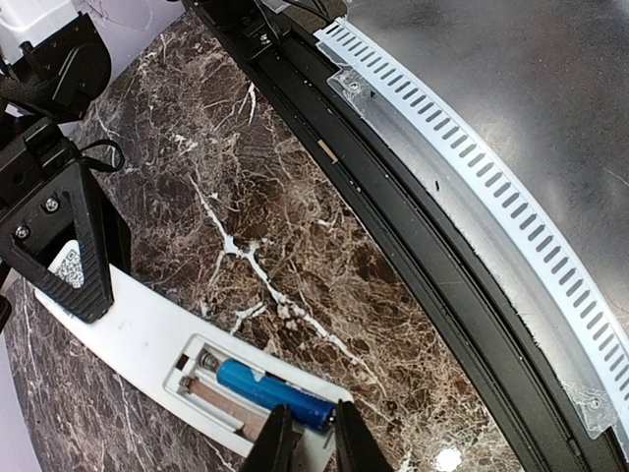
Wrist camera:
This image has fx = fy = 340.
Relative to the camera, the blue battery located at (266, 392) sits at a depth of 10 cm.
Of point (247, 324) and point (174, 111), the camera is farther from point (174, 111).
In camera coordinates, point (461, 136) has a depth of 26 cm.
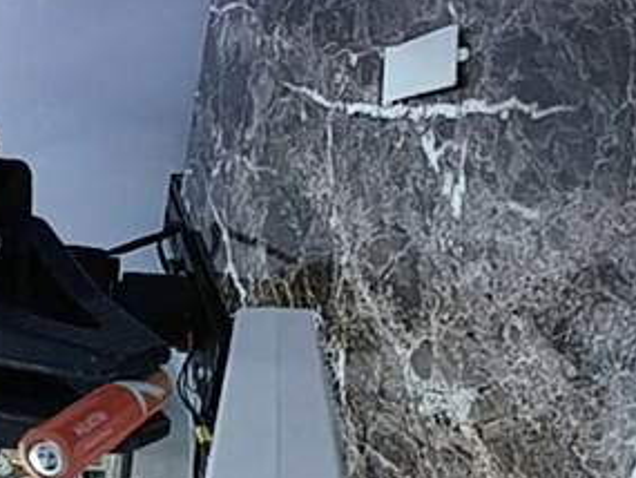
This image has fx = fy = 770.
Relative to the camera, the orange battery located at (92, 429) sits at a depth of 12 cm.
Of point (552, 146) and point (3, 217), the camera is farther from point (552, 146).
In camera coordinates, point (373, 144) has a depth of 35 cm.
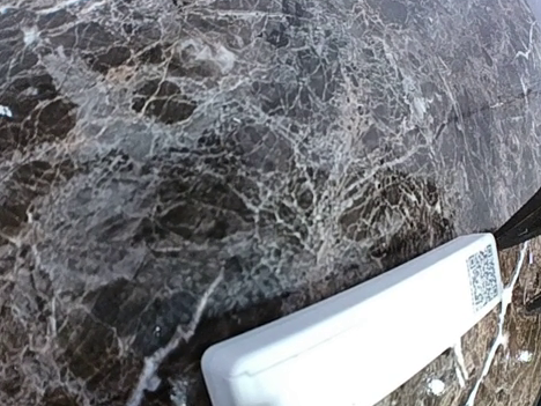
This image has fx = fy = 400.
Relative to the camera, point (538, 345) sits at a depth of 24 cm.
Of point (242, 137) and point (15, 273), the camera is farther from point (242, 137).
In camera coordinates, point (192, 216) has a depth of 11 cm.
